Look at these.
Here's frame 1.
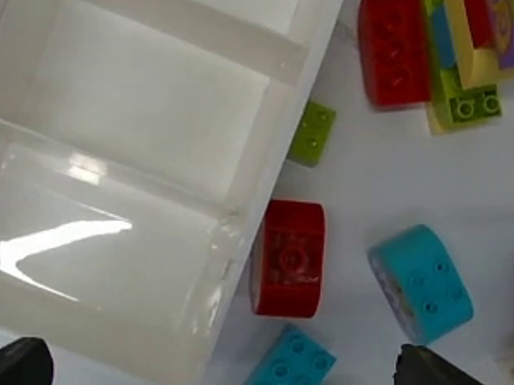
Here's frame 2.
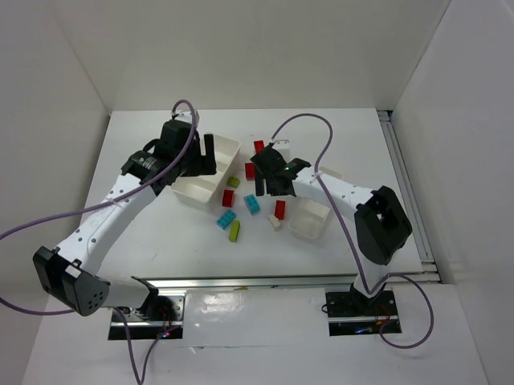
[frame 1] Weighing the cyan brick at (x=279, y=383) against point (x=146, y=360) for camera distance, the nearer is point (x=146, y=360).
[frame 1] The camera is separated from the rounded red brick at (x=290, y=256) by 0.353 metres.
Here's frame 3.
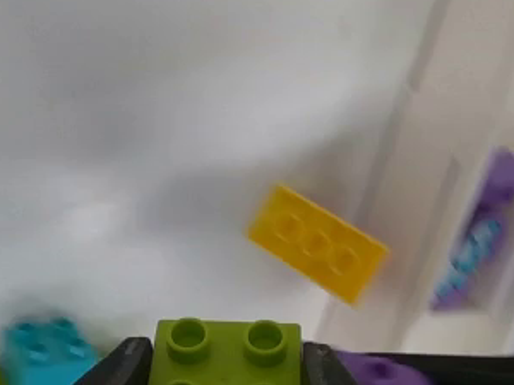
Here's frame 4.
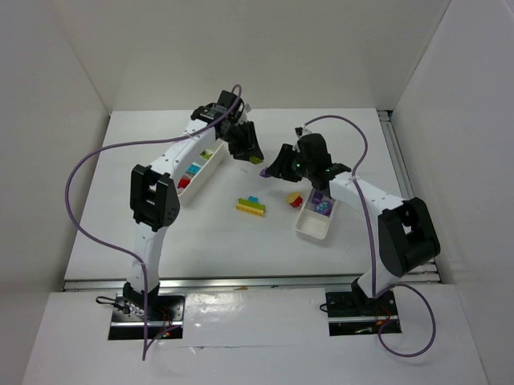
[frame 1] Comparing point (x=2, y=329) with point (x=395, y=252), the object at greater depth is point (x=395, y=252).
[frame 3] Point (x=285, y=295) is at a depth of 0.356 metres.
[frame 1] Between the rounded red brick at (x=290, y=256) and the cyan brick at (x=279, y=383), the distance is 0.073 metres.
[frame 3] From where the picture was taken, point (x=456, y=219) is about 0.312 metres away.
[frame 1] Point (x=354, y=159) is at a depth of 0.402 metres.
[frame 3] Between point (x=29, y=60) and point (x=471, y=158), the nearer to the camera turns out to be point (x=29, y=60).
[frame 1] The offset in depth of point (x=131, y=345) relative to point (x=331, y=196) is -0.059 metres.
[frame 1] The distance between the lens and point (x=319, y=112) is 0.383 metres.
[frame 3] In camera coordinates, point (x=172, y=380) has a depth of 0.134 metres.
